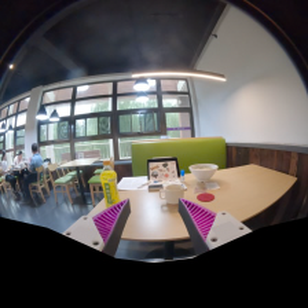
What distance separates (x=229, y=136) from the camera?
6.177 feet

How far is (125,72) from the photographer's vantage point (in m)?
2.870

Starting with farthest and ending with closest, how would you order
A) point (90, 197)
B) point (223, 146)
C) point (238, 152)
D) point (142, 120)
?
point (142, 120) → point (90, 197) → point (223, 146) → point (238, 152)

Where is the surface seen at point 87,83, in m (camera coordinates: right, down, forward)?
(-2.132, -2.217, 2.848)

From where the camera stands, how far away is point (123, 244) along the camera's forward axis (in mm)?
1029

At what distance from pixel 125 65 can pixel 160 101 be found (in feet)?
5.067

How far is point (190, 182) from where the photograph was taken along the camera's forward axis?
2.548ft

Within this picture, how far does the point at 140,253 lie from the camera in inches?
34.91

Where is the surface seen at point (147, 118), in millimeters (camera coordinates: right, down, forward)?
(-208, -1030, 3499)

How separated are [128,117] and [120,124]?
0.320m

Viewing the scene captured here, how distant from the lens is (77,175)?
203.8 cm

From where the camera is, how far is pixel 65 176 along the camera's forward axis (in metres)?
2.099

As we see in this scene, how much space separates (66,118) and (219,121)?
4.069 metres

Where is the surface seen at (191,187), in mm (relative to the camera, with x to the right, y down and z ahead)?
(222, 206, 678)

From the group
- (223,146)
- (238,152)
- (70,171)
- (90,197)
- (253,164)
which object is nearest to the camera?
(253,164)

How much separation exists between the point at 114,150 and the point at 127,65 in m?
2.518

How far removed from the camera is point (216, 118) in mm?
2263

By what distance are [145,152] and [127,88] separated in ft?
8.929

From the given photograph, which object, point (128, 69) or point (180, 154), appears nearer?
point (180, 154)

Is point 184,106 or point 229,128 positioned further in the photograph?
point 184,106

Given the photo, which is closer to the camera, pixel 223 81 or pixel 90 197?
pixel 223 81

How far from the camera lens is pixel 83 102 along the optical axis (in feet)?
9.727

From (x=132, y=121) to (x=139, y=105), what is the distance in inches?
22.04
